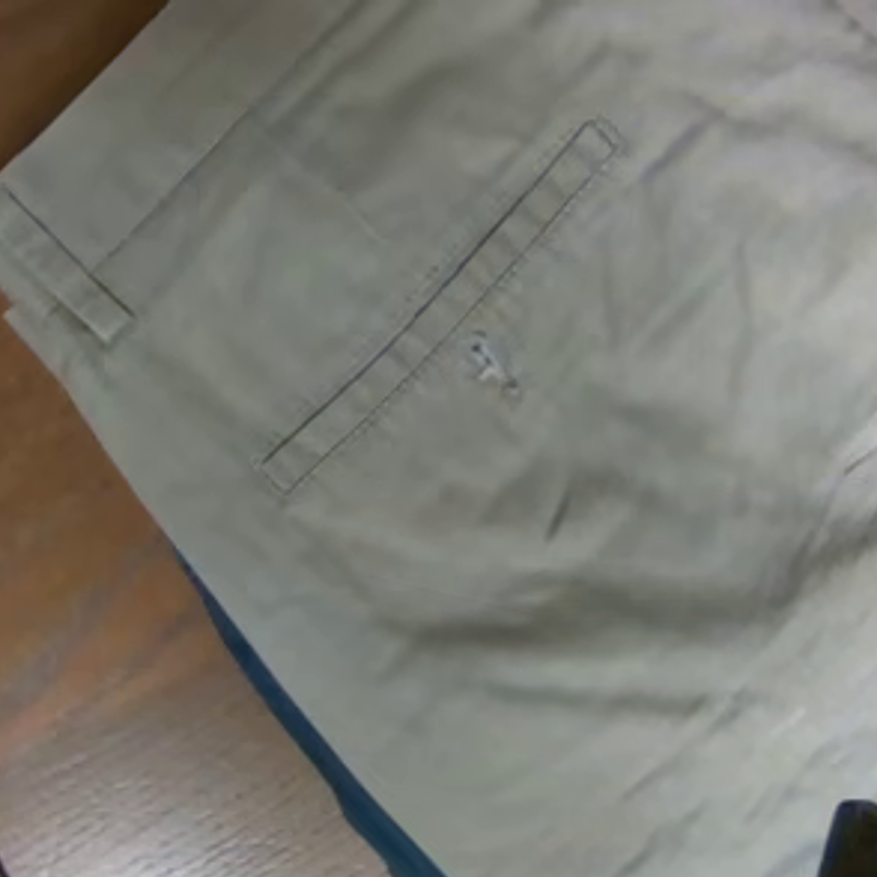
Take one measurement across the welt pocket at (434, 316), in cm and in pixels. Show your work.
Real span ≈ 13.8 cm
Opposite edges: (273, 485), (614, 130)
Span in pixels = √((614 − 273)² + (485 − 130)²) = 492 px
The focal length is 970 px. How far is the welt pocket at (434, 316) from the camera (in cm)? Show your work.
Depth = focal length × real span ÷ span in pixels = 970 × 13.8 ÷ 492 = 27.2 cm
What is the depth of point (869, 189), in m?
0.270
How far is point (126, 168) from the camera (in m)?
0.261
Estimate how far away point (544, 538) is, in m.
0.282
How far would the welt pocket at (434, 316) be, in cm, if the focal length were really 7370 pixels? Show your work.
Depth = focal length × real span ÷ span in pixels = 7370 × 13.8 ÷ 492 = 206.7 cm
